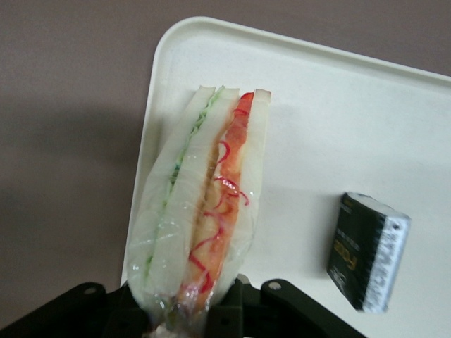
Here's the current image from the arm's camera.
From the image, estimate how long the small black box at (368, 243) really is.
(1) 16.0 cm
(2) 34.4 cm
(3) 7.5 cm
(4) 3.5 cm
3
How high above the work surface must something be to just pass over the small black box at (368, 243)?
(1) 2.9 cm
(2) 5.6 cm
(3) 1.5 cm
2
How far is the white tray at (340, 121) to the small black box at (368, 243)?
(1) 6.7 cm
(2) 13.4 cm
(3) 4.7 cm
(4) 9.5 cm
4
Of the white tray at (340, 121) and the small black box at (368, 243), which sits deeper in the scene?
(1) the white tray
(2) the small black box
1
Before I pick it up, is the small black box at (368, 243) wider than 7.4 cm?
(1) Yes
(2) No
2
